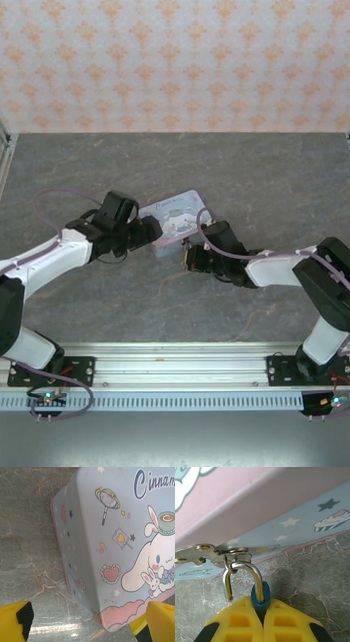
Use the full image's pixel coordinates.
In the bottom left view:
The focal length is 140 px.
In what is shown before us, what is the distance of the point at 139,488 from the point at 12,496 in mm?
117

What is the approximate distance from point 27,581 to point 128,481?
13.4 cm

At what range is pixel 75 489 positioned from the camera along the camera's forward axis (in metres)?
0.094

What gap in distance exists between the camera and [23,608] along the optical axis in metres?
0.081

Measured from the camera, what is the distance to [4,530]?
137 millimetres

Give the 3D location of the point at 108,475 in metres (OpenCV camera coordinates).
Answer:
(0.015, -0.055, 0.100)

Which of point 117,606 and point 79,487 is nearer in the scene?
point 79,487

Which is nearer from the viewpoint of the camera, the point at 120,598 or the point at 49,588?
the point at 120,598

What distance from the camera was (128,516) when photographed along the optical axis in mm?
113

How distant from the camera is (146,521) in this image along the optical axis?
0.123 m

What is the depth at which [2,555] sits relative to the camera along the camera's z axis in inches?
5.41

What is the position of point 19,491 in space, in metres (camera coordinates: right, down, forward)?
(-0.068, -0.062, 0.140)

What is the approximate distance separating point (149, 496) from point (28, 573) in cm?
13.7

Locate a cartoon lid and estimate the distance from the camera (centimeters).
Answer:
(125, 540), 11.3 centimeters

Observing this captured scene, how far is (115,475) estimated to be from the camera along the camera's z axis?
103 millimetres

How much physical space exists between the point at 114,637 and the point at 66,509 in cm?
20.0

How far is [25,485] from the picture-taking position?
5.61 inches
